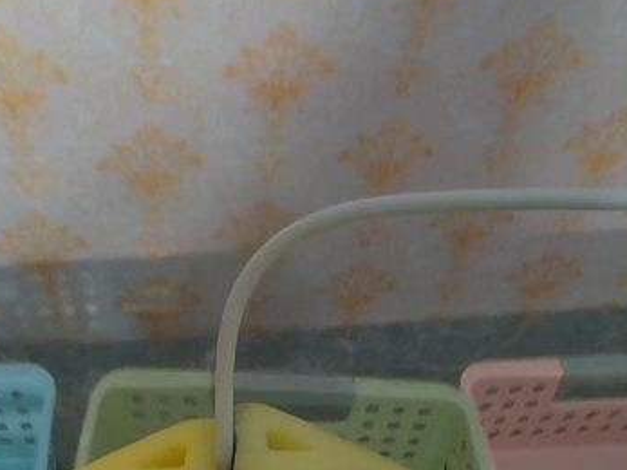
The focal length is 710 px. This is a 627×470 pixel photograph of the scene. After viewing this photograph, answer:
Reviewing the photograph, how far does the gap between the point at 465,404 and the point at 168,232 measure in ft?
0.660

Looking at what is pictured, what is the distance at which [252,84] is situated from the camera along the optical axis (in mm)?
378

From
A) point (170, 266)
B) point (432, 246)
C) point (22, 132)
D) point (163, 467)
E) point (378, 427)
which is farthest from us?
point (432, 246)

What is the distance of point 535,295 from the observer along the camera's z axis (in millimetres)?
569

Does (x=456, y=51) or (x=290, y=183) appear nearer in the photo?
(x=456, y=51)

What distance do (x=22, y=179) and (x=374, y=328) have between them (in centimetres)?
28.1

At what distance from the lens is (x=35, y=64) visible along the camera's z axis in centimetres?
34.2

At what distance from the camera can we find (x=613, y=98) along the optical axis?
17.34 inches

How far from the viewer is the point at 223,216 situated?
445 millimetres

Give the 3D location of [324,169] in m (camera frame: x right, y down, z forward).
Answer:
(0.006, -0.040, 0.434)

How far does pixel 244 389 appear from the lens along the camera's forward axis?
15.63 inches

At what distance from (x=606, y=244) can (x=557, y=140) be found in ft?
0.404

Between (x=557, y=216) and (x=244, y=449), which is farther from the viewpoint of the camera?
(x=557, y=216)

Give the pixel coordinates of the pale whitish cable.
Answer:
(255,273)

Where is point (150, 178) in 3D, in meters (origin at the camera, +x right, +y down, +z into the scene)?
(-0.096, -0.034, 0.412)

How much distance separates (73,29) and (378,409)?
0.867ft

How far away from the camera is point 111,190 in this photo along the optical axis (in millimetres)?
412

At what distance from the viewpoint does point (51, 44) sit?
336 millimetres
